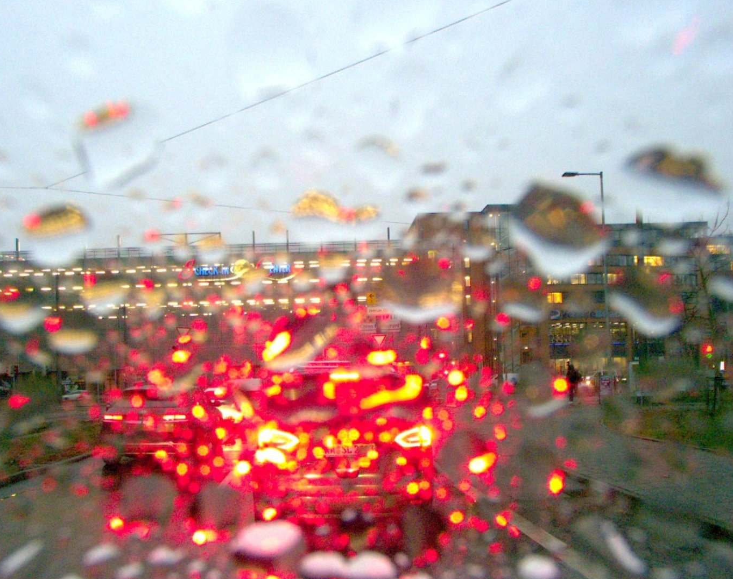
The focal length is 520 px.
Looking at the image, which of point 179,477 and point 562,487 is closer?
point 562,487

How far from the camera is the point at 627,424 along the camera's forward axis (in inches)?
546

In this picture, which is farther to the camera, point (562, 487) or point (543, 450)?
point (543, 450)

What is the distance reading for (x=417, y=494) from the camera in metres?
4.61

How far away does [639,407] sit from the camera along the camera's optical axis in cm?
1947

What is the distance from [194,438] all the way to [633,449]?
817 cm

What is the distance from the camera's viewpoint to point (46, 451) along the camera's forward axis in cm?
1071

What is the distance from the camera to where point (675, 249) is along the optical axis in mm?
15484

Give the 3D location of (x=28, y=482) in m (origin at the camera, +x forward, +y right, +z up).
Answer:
(7.67, -5.49, -3.04)

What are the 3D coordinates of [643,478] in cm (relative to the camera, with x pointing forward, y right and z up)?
(729, 387, -263)

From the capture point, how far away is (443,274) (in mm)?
27458

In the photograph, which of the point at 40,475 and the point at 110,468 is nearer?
the point at 40,475

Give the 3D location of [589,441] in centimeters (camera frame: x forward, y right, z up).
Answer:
(1094, 465, -317)

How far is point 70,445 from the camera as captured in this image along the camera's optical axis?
461 inches

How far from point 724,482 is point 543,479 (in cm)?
226

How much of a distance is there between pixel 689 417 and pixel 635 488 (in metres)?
9.44

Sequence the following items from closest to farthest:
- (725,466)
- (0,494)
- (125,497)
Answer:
(0,494) → (725,466) → (125,497)

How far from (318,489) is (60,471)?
688 cm

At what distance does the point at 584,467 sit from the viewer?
8332mm

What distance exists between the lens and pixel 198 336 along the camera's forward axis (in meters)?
25.5

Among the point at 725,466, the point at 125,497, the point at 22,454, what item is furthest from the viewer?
the point at 22,454

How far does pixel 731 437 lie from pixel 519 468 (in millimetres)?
5196

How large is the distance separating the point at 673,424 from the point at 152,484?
12.4 meters
